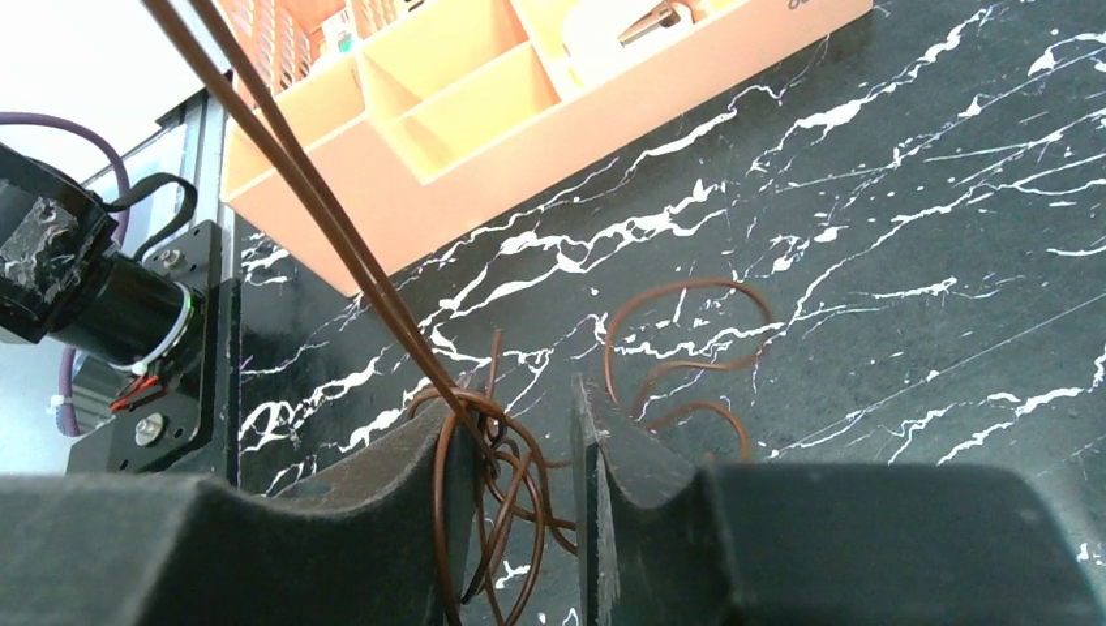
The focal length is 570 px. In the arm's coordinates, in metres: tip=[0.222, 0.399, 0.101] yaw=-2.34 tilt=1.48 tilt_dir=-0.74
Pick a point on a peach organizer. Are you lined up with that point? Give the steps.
Peach organizer: at (448, 118)
Where the gripper would land if lowered vertically: (617, 481)
Error right in the image ≈ -0.059 m
Error up in the image ≈ 0.178 m
Image right, in the arm's axes = (cos(yaw), sin(yaw)) = (cos(-2.34), sin(-2.34)) = (-0.696, -0.718)
Image up, in the arm's axes = (-sin(yaw), cos(yaw)) = (0.718, -0.696)
Move = error right × image right + error up × image up = -0.059 × (-0.696, -0.718) + 0.178 × (0.718, -0.696) = (0.169, -0.082) m
New position = tip + move = (0.222, 0.399) + (0.169, -0.082) = (0.391, 0.317) m
Distance to move = √(0.169² + (-0.082)²) = 0.188 m
Lined up (within 0.02 m)? 0.188 ≥ 0.02, so no
